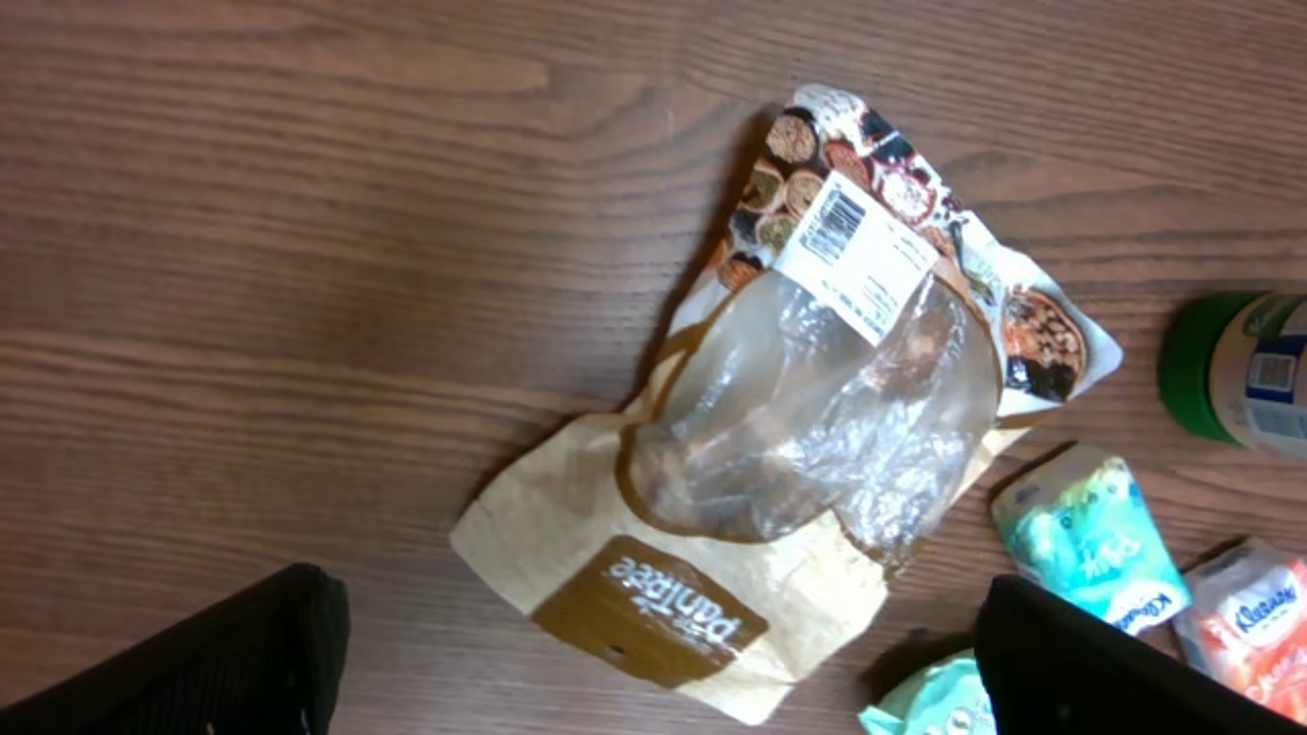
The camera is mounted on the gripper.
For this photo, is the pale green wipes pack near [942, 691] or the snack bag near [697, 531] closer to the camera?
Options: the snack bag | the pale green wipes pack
the snack bag

